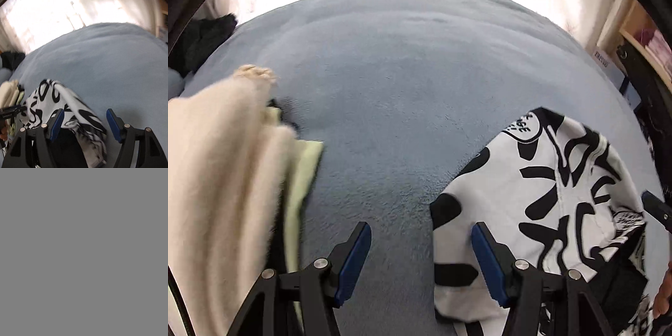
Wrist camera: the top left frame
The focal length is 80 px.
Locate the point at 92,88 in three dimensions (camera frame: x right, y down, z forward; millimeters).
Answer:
(22, 12, 206)

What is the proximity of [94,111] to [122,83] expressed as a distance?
0.330 ft

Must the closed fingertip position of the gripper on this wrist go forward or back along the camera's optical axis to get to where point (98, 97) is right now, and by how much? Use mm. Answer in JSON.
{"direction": "forward", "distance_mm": 60}

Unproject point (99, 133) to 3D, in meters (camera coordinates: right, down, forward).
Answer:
(0.028, 0.088, 0.120)

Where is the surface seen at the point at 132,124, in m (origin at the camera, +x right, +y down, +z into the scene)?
(0.099, 0.081, 0.123)

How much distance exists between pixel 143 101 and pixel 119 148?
0.115m

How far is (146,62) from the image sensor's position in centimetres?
19.5

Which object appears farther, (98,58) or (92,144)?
(98,58)

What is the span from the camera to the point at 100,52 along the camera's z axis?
0.286 m

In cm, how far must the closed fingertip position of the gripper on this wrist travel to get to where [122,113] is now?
8.3

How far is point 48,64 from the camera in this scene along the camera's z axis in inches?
14.63

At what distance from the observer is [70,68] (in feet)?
0.942

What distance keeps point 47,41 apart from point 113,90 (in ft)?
3.202

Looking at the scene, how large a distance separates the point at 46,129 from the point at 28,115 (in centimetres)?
23.0

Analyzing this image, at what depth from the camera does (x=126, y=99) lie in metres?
0.159

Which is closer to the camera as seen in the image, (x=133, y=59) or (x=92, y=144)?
(x=92, y=144)

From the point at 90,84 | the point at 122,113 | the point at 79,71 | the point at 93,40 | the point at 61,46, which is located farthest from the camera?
the point at 61,46

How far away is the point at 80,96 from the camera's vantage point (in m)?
0.204

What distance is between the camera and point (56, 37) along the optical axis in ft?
2.532

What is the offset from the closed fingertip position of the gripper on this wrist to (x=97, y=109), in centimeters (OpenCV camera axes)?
(2.7, 1.1, 4.3)

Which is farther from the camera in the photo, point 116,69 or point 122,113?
point 116,69

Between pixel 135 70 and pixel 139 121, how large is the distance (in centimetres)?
14.1

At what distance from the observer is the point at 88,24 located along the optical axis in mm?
657

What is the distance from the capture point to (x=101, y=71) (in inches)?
9.06

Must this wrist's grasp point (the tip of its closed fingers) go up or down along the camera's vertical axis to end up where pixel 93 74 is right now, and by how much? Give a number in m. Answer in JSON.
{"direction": "up", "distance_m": 0.074}

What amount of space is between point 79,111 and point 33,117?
0.182 metres

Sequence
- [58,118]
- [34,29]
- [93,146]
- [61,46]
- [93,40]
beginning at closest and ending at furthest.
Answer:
[58,118]
[93,146]
[93,40]
[61,46]
[34,29]
